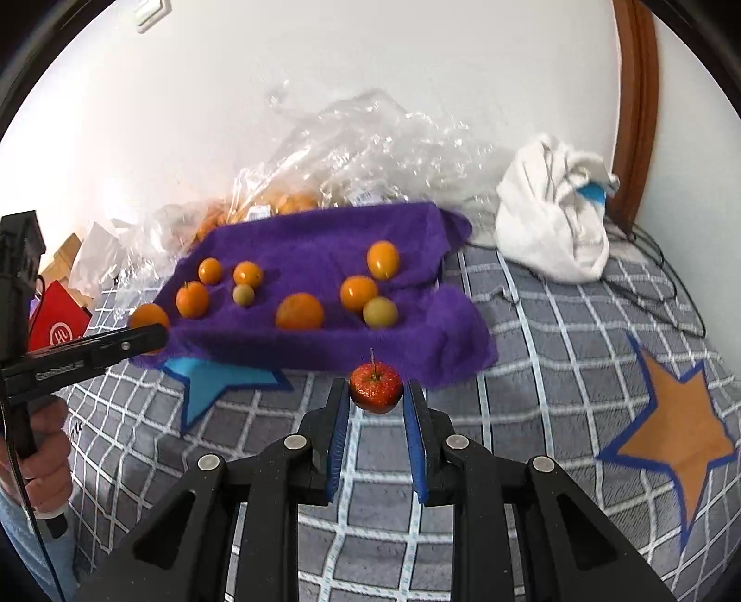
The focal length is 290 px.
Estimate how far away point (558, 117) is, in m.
0.309
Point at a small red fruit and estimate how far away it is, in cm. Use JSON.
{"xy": [376, 387], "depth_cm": 11.7}
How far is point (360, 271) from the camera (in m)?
0.292
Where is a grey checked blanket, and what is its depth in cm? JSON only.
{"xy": [564, 385], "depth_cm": 16.9}
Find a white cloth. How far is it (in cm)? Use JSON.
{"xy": [549, 228], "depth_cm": 21.8}
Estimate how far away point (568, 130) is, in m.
0.321
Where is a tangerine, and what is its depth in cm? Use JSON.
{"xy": [299, 312], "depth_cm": 22.3}
